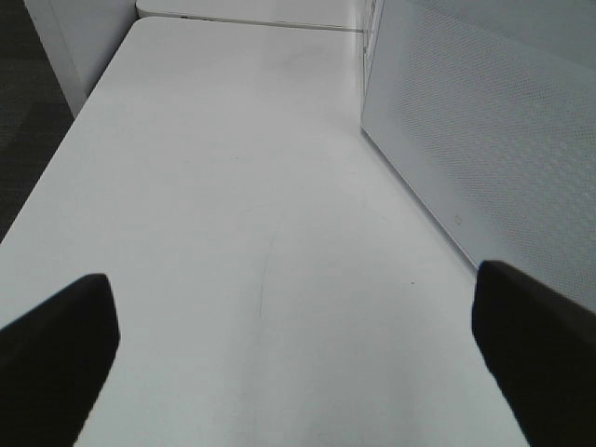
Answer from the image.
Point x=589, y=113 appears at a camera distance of eleven inches.
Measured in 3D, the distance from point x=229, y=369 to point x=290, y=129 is twelve inches.
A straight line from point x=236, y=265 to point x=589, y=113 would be twelve inches long.
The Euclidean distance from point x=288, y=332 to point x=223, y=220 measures five inches.
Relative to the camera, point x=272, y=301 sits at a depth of sixteen inches.
